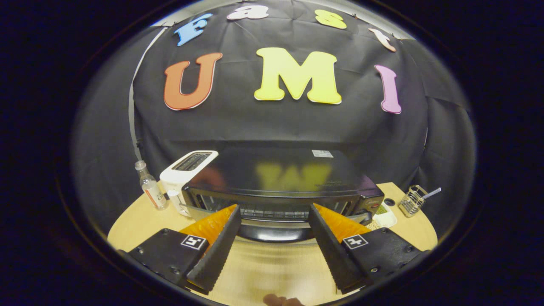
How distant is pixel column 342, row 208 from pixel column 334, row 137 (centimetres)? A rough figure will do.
39cm
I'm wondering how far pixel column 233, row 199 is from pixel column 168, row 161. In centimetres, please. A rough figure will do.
60cm
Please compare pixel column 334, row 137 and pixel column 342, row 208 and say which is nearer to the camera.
Pixel column 342, row 208
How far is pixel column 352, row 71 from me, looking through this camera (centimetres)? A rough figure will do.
42cm
